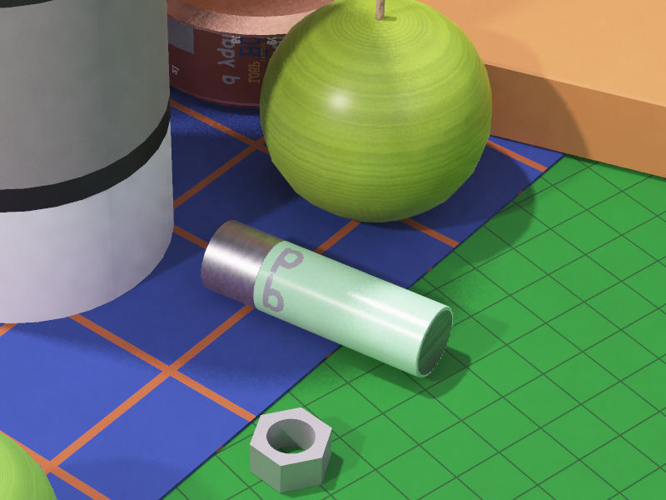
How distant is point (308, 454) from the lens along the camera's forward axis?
0.548 metres

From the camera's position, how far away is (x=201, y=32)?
65.9cm

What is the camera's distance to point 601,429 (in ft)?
1.875

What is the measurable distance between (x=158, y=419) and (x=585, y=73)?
17.7 cm

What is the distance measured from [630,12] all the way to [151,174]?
0.174 meters

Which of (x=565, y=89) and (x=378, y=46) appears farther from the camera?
(x=565, y=89)

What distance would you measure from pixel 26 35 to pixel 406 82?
114 millimetres

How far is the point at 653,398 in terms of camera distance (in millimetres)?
581

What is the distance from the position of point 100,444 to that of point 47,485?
70mm

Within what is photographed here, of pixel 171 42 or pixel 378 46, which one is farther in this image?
pixel 171 42

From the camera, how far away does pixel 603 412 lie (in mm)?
577

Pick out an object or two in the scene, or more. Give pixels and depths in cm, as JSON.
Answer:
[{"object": "nut", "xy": [290, 434], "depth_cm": 56.1}]

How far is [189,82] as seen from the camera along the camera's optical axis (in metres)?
0.674

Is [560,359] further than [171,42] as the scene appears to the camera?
No

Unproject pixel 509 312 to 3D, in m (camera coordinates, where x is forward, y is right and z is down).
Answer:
(0.607, 0.050, 0.018)

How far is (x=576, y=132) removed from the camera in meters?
0.656

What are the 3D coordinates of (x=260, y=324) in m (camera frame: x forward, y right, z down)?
(0.599, -0.020, 0.021)

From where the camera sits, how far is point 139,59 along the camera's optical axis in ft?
1.858
